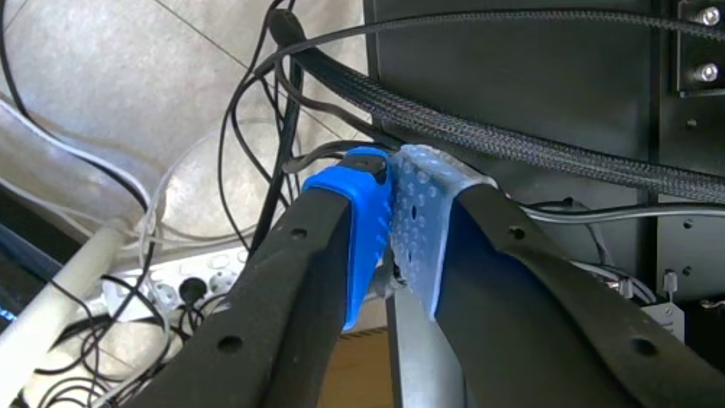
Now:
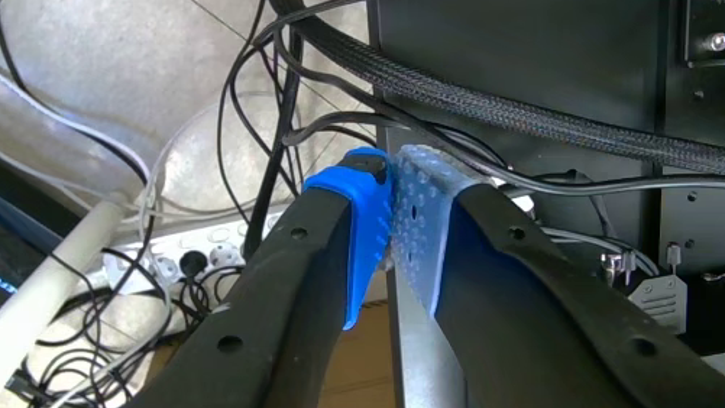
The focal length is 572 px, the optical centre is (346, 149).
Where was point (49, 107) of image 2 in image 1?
[52, 134]
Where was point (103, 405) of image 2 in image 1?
out of view
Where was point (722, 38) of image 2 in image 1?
[712, 69]
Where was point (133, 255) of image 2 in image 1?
[133, 282]
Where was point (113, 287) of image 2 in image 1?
[112, 314]
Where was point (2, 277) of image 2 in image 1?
[1, 304]
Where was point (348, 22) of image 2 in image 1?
[347, 54]
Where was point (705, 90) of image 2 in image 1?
[698, 119]
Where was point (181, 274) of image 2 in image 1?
[180, 301]
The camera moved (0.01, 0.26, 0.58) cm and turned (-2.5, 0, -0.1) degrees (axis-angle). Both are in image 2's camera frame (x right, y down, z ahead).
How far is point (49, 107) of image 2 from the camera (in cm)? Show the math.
In image 1: (52, 134)
Lens distortion: small
With the camera's turn undone = (52, 134) rotated by (2.5, 0, 0.1) degrees = (51, 108)
Disparity in x = 51 - 49 = 2 px, too small to triangulate
Depth ≈ 83.0 cm
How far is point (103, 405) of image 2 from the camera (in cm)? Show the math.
In image 1: out of view, so can't triangulate
Depth ≈ 87.8 cm
